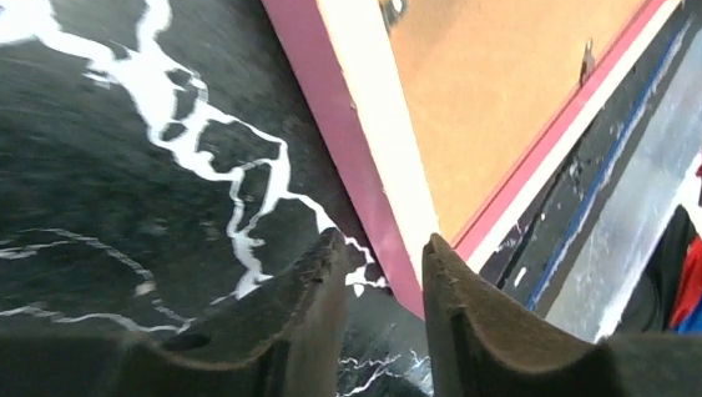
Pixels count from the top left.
distance from camera to the point at column 175, row 257 = 5 inches
Euclidean distance the point at column 175, row 257 to the point at column 21, row 88 = 2 inches
the point at column 121, row 316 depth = 5 inches
camera range to the point at column 21, row 88 = 4 inches
Euclidean the point at column 227, row 122–the point at column 121, row 316 = 2 inches
measured depth of the point at column 293, row 322 = 3 inches
viewer distance to the point at column 227, row 122 = 5 inches
more distant: the point at column 269, row 390 or the point at column 48, row 165 = the point at column 48, row 165
